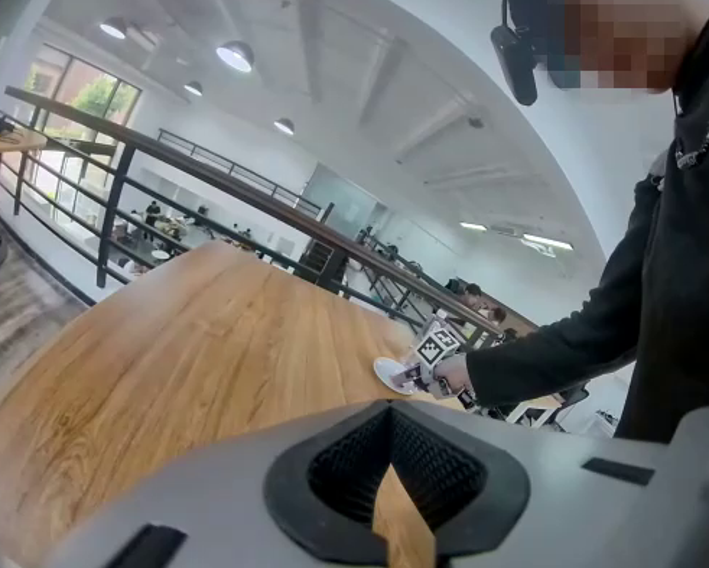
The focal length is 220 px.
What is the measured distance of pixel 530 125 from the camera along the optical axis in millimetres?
709

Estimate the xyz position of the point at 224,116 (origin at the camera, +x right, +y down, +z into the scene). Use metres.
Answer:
(-3.221, -3.965, 4.254)

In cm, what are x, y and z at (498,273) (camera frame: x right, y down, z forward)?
(328.3, -26.2, 433.6)

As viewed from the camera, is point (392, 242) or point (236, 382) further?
point (392, 242)

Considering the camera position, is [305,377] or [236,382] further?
[305,377]

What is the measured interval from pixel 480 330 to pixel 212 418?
1.307m

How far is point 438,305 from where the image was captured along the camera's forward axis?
105.3 centimetres

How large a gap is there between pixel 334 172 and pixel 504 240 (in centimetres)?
476.5

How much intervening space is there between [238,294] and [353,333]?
14.24 inches

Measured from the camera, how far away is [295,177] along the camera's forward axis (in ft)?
16.842

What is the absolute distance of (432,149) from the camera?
3.768 m

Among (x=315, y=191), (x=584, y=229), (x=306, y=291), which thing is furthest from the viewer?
(x=315, y=191)

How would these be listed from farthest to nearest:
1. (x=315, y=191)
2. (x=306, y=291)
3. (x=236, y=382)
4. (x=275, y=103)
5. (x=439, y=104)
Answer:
(x=315, y=191), (x=275, y=103), (x=439, y=104), (x=306, y=291), (x=236, y=382)

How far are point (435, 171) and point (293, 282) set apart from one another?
4.911 metres

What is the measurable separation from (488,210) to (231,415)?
210.06 inches

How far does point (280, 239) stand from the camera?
17.237 ft

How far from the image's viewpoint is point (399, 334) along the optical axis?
0.846m

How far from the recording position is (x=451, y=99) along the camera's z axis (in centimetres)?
239.8

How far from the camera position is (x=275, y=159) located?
489.4cm

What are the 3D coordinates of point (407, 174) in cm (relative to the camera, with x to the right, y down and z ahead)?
(135.4, -296.1, 540.0)

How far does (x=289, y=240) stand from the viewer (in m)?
5.301

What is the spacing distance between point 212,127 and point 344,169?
134.69 inches

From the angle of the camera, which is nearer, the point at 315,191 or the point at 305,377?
the point at 305,377
